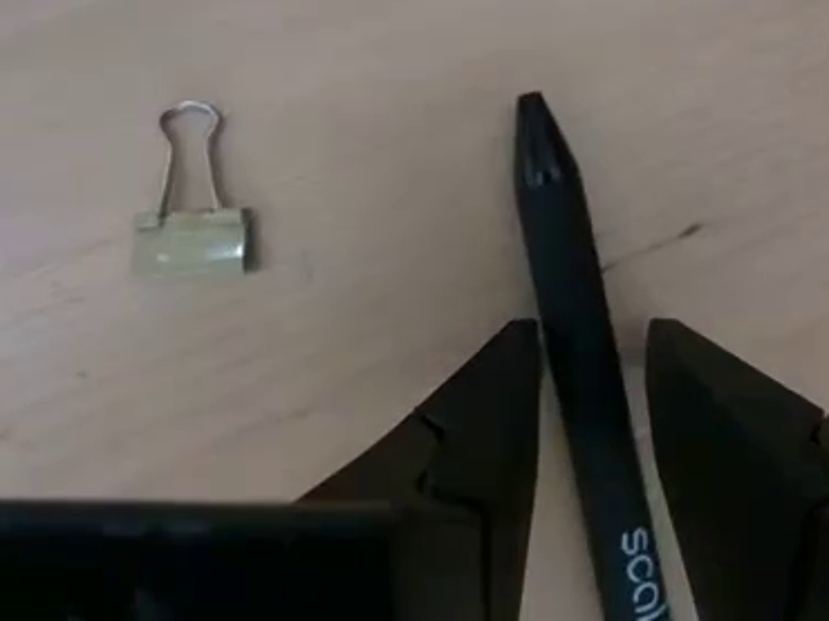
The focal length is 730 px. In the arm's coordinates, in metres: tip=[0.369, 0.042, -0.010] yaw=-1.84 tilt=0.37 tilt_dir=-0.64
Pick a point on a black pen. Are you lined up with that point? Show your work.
Black pen: at (565, 263)
Spot straight below the gripper: (571, 352)
Error right in the image ≈ -0.003 m
Error up in the image ≈ 0.014 m
Image right, in the arm's axes = (cos(yaw), sin(yaw)) = (cos(-1.84), sin(-1.84)) = (-0.266, -0.964)
Image up, in the arm's axes = (-sin(yaw), cos(yaw)) = (0.964, -0.266)
Move = error right * image right + error up * image up = -0.003 * (-0.266, -0.964) + 0.014 * (0.964, -0.266) = (0.014, -0.001) m
Target = tip + move = (0.369, 0.042) + (0.014, -0.001) = (0.383, 0.041) m
Distance to move = sqrt(0.014^2 + (-0.001)^2) = 0.014 m
Lined up (within 0.02 m)? 0.014 < 0.02, so yes
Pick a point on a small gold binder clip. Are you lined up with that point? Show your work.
Small gold binder clip: at (187, 241)
Spot straight below the gripper: (571, 352)
Error right in the image ≈ -0.055 m
Error up in the image ≈ 0.017 m
Image right, in the arm's axes = (cos(yaw), sin(yaw)) = (cos(-1.84), sin(-1.84)) = (-0.266, -0.964)
Image up, in the arm's axes = (-sin(yaw), cos(yaw)) = (0.964, -0.266)
Move = error right * image right + error up * image up = -0.055 * (-0.266, -0.964) + 0.017 * (0.964, -0.266) = (0.031, 0.048) m
Target = tip + move = (0.369, 0.042) + (0.031, 0.048) = (0.400, 0.090) m
Distance to move = sqrt(0.031^2 + 0.048^2) = 0.057 m
Lined up (within 0.02 m)? 0.057 >= 0.02, so no
